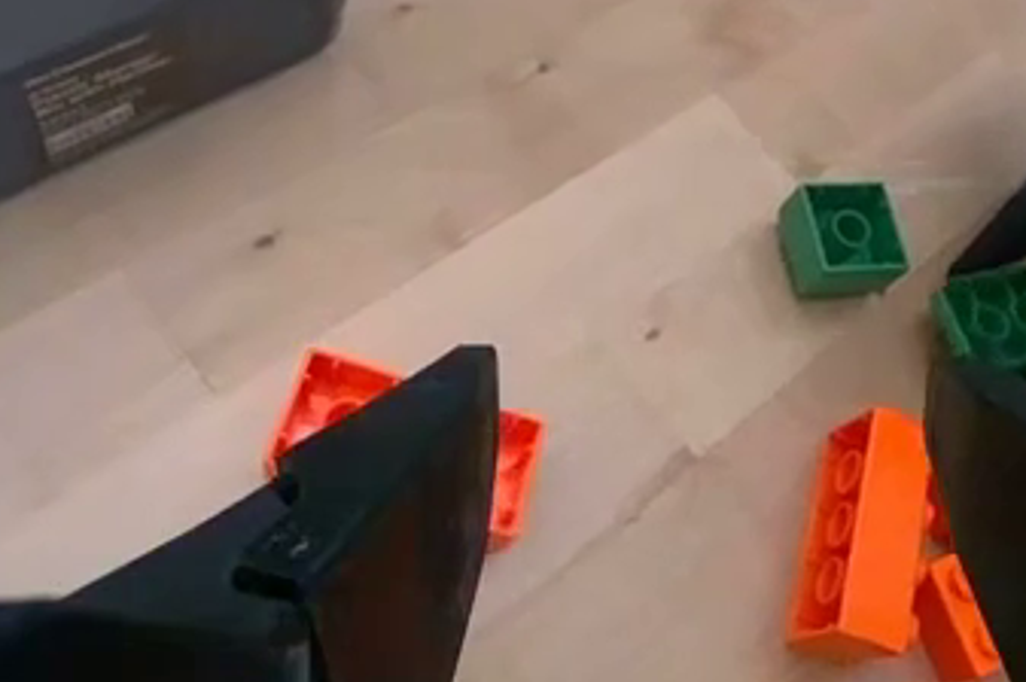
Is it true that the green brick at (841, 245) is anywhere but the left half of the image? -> yes
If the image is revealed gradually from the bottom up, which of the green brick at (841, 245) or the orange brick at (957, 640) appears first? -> the orange brick
